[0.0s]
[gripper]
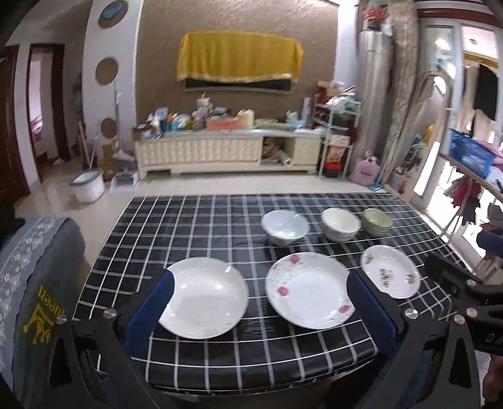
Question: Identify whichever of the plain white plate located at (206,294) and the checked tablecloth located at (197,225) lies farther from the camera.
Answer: The more distant is the checked tablecloth.

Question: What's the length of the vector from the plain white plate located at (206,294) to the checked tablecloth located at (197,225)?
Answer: About 235 mm, straight-line.

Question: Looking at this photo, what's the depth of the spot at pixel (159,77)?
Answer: About 1573 mm from the camera.

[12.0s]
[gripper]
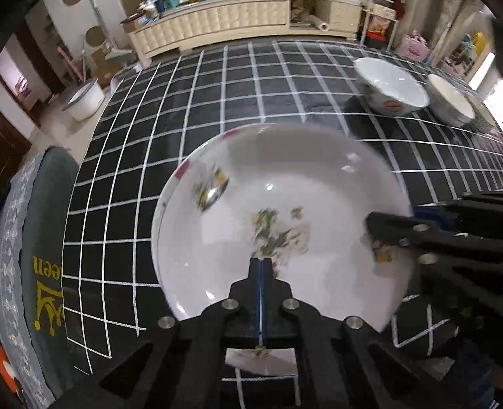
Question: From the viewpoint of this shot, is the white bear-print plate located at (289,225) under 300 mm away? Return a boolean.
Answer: True

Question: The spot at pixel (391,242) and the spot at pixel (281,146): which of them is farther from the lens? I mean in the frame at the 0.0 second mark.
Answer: The spot at pixel (281,146), by depth.

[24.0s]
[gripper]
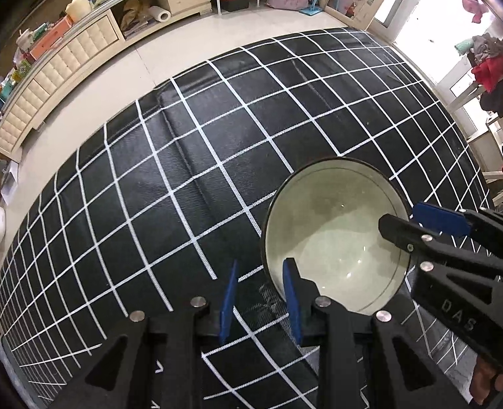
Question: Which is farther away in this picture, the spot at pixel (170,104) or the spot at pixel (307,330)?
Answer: The spot at pixel (170,104), by depth.

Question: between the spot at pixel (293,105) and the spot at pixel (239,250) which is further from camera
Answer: That would be the spot at pixel (293,105).

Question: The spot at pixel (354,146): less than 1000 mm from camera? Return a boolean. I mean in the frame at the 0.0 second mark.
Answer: False

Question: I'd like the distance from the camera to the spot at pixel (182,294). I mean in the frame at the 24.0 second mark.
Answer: Somewhere near 158 mm.

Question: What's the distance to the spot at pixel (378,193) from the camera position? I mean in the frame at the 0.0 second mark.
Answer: 819 mm, roughly.

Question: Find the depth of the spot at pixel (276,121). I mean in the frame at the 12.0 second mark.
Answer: Close to 237 mm.

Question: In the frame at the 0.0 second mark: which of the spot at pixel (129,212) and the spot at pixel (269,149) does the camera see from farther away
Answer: The spot at pixel (269,149) is the farther one.

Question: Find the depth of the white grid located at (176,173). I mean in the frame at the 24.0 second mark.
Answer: Roughly 180 mm from the viewpoint.

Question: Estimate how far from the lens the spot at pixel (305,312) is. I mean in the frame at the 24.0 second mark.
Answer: 73 mm, roughly.

